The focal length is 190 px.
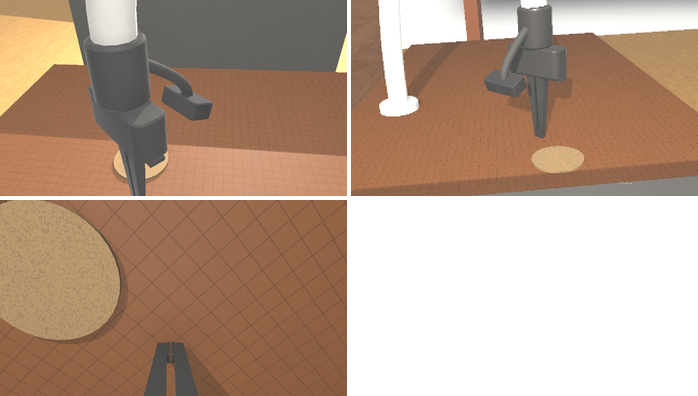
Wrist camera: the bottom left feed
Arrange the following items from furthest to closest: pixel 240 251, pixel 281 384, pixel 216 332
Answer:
pixel 281 384 → pixel 216 332 → pixel 240 251

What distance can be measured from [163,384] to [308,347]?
126mm

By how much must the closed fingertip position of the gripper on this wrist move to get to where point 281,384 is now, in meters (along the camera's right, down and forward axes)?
(0.098, 0.040, 0.025)

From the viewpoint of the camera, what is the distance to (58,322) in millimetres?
132

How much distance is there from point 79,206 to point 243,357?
0.517ft

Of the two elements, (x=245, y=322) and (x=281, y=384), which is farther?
(x=281, y=384)

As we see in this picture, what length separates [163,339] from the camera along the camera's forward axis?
0.477 feet

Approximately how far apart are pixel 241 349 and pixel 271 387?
54 millimetres

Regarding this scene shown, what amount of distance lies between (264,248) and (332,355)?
0.376 feet

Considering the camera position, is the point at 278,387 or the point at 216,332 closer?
the point at 216,332

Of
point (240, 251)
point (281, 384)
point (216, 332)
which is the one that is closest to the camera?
point (240, 251)

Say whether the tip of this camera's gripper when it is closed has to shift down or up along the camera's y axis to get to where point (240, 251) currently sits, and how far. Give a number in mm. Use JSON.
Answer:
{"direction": "up", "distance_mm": 66}

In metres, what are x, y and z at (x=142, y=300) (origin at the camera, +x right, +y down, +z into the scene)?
(-0.022, 0.001, 0.132)

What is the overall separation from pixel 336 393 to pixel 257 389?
7.6cm

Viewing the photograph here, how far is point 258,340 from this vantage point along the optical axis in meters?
0.149

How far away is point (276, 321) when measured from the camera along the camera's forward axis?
144 mm

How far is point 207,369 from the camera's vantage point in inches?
6.21

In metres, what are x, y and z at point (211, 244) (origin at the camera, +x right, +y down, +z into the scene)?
(0.024, -0.034, 0.121)

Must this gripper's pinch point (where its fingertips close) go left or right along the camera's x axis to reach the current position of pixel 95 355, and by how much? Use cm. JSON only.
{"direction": "left", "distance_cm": 5.9}

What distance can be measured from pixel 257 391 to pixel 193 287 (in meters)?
0.116

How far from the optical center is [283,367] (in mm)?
161

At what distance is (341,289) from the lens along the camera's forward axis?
0.136 meters

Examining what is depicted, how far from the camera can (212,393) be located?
0.168 meters

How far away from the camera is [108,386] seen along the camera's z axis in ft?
0.526

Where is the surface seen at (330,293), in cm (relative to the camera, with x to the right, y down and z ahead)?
(11.3, -0.3, 13.7)

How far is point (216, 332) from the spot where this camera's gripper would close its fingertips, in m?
0.036

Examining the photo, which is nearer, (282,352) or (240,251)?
(240,251)
